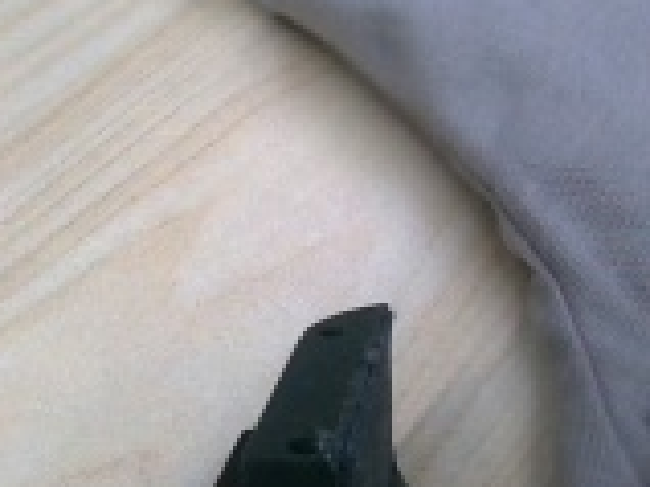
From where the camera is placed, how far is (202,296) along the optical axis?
0.417ft

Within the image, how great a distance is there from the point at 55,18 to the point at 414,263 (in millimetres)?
78

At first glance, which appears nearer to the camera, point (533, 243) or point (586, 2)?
point (533, 243)

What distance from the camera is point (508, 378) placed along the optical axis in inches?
4.41

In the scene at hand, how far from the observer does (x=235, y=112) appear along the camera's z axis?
0.145m

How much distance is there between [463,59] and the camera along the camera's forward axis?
0.416ft

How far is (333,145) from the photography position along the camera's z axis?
0.456 feet

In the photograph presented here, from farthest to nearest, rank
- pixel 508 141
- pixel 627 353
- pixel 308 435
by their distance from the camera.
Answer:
pixel 508 141 → pixel 627 353 → pixel 308 435

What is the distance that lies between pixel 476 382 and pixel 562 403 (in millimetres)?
15

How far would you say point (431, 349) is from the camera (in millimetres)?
118

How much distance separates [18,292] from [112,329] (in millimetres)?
15

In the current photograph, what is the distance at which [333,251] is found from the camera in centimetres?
12.8

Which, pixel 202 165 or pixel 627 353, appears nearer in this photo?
pixel 627 353

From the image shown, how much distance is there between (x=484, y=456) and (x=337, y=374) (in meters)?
0.037

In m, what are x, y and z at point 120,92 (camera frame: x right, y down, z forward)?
(-0.031, -0.023, 0.150)

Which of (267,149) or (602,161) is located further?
(267,149)

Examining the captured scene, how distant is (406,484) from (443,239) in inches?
1.40

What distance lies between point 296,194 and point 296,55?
0.084 ft

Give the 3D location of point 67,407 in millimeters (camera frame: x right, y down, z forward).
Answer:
(-33, 21, 120)

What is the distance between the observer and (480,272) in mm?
119

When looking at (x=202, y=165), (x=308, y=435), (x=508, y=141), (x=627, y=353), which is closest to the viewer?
(x=308, y=435)

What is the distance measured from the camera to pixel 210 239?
0.132m

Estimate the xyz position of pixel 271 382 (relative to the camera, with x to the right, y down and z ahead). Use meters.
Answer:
(-0.007, 0.018, 0.118)
